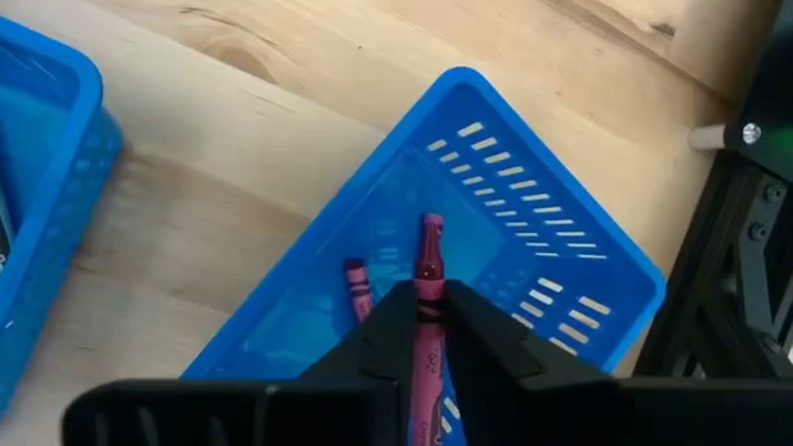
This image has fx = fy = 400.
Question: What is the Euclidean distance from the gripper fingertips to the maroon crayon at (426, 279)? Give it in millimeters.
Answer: 10 mm.

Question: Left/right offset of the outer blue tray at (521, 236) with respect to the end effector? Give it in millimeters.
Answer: 46 mm to the right.

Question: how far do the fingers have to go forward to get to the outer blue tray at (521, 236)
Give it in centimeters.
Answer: 7.2 cm.

